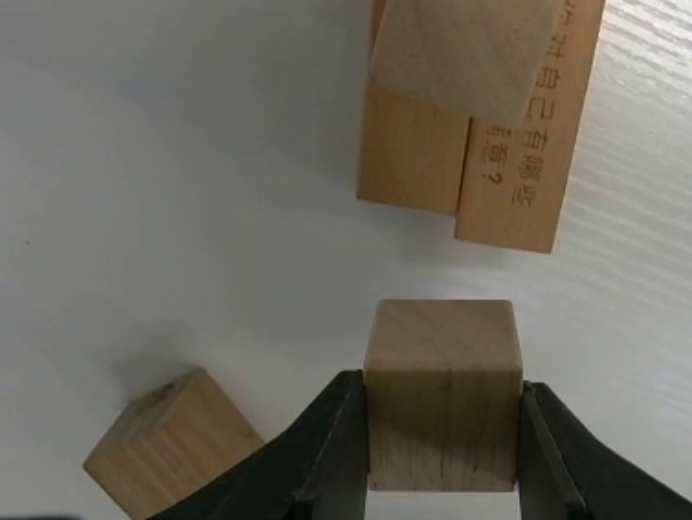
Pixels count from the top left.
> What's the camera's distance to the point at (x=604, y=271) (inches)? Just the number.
7.3
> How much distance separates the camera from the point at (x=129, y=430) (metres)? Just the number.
0.207
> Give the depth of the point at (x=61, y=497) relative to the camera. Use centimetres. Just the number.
25.1
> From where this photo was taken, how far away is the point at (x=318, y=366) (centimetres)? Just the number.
21.3
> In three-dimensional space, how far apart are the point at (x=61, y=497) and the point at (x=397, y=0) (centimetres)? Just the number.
20.2
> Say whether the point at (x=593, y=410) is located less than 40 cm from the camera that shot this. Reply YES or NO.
YES.
